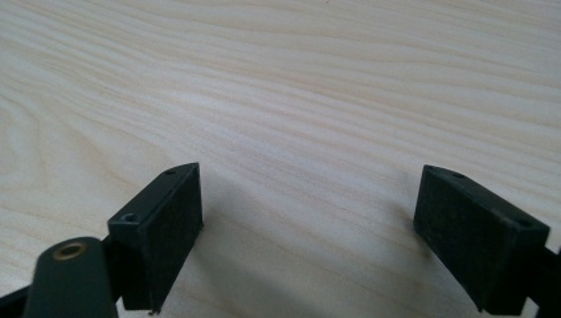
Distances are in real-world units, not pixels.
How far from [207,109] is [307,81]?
0.160 feet

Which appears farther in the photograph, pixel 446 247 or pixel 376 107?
pixel 376 107

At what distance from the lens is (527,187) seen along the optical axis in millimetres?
110

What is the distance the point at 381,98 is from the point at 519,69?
7.4 cm

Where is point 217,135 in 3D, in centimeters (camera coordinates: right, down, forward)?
(-2.6, -1.0, 12.1)

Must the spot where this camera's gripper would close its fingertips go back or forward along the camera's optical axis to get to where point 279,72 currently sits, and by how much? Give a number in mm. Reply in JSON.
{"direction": "forward", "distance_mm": 27}

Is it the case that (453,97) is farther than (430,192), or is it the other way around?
(453,97)

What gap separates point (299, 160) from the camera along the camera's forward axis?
4.56 inches

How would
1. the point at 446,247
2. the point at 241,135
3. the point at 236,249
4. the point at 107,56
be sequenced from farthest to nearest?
the point at 107,56, the point at 241,135, the point at 236,249, the point at 446,247

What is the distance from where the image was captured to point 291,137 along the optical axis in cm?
12.1

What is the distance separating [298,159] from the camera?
0.116 metres

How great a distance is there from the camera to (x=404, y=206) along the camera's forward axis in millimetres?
107

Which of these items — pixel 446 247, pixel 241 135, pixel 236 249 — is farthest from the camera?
pixel 241 135

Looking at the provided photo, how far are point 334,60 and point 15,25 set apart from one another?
173 millimetres

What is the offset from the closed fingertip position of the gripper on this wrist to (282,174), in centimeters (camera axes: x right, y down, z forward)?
(-0.8, -0.1, 0.0)

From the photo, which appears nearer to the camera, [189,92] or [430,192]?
[430,192]

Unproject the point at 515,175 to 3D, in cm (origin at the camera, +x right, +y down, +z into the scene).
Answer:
(9.3, 0.7, 11.3)

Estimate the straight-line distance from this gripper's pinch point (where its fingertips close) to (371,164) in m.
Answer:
0.028

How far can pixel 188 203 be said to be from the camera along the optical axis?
0.259 ft

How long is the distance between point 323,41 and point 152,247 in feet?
0.427

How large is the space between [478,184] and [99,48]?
0.571 feet

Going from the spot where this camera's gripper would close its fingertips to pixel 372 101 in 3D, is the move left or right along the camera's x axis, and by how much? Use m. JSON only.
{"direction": "right", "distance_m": 0.033}

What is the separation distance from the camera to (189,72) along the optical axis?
14.0 centimetres

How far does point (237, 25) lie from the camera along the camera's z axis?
6.17 inches

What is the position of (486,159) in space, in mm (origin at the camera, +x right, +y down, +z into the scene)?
(84, 0, 116)

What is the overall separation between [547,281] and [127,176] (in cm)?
12.6

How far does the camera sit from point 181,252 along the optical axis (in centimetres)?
7.6
